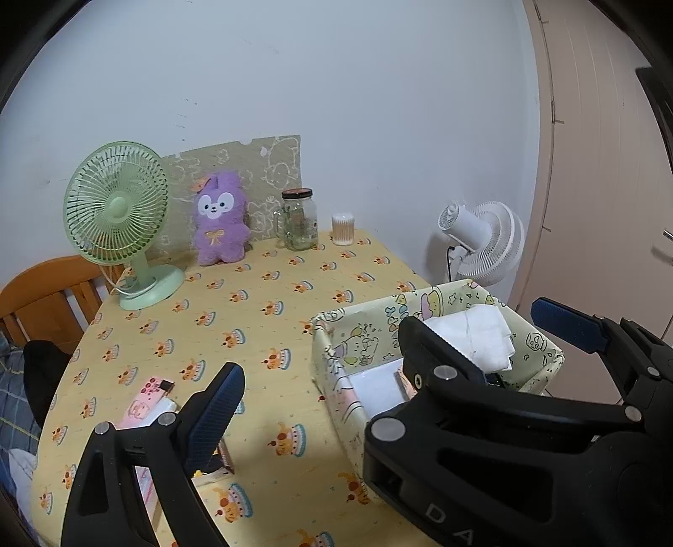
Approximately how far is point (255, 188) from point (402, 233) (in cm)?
48.3

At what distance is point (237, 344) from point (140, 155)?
1.186ft

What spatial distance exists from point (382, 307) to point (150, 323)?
0.404 m

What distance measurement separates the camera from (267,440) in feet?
0.727

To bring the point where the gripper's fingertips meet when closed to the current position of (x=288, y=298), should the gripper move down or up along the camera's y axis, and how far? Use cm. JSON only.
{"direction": "up", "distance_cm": 2.7}

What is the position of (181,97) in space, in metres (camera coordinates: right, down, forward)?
(-0.391, -0.489, 0.412)

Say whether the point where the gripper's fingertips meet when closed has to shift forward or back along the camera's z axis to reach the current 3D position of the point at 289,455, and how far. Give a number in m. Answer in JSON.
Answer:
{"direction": "forward", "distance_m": 0.078}

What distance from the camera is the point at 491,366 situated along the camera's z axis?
200 mm

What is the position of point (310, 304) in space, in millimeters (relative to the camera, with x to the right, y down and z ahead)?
(-47, 15, 424)

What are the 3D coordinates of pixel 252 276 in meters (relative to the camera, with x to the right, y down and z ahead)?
(-0.178, -0.038, 0.512)

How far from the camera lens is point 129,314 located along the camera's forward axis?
0.397 metres

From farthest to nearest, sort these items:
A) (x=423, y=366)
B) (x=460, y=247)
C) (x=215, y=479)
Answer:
(x=460, y=247), (x=215, y=479), (x=423, y=366)

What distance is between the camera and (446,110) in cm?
63.7

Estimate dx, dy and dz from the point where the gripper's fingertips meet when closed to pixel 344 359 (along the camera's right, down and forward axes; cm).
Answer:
(0.6, 3.1, 13.0)

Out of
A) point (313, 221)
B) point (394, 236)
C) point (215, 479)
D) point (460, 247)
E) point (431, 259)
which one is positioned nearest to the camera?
point (215, 479)

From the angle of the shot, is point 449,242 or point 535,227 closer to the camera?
point 449,242

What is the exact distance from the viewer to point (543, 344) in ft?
0.618

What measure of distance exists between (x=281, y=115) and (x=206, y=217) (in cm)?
32.2

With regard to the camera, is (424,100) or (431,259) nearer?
(424,100)

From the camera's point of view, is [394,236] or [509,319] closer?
[509,319]

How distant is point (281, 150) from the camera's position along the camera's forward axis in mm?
585

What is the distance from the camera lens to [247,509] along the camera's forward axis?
0.156m

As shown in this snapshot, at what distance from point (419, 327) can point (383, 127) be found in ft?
2.395

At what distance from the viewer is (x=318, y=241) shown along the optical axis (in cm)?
63.8

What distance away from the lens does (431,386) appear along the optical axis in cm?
6.5

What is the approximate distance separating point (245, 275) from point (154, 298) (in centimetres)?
20.4

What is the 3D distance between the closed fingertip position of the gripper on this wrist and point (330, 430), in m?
0.145
